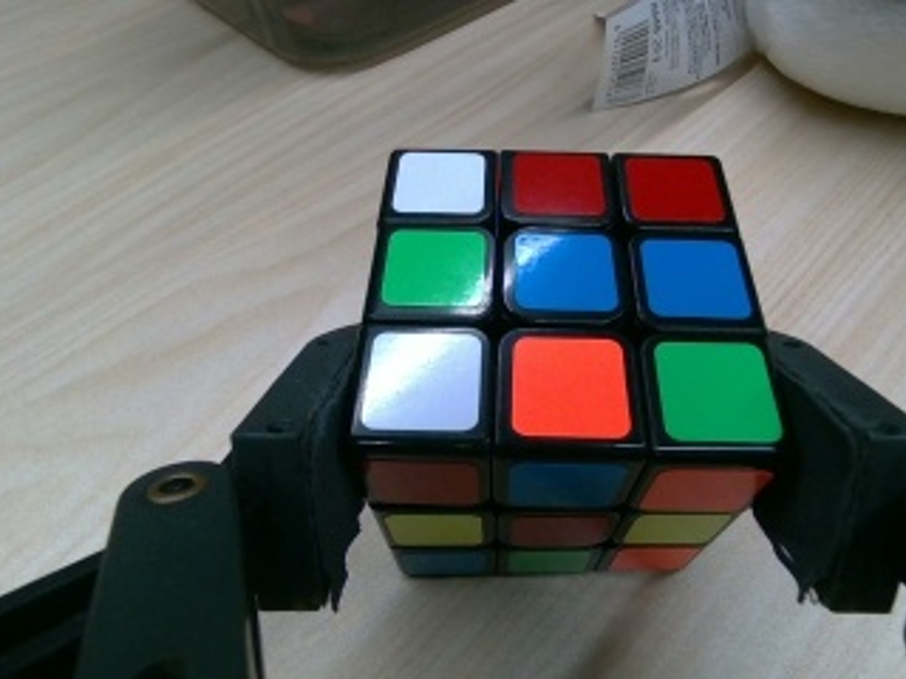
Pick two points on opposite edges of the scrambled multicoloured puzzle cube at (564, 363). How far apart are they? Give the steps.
True span ≈ 5.2 cm
Endpoints: (360, 363), (768, 363)
Span in the image = 768 - 360 = 408 px
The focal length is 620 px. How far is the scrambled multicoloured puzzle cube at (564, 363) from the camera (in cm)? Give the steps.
Depth = focal length · true span / span in the image = 620 · 5.2 / 408 = 7.9 cm
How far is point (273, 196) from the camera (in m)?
0.184
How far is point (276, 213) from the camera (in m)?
0.179
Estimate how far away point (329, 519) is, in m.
0.072
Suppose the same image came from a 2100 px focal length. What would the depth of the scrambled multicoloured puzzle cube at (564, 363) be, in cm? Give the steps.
Depth = focal length · true span / span in the image = 2100 · 5.2 / 408 = 26.8 cm
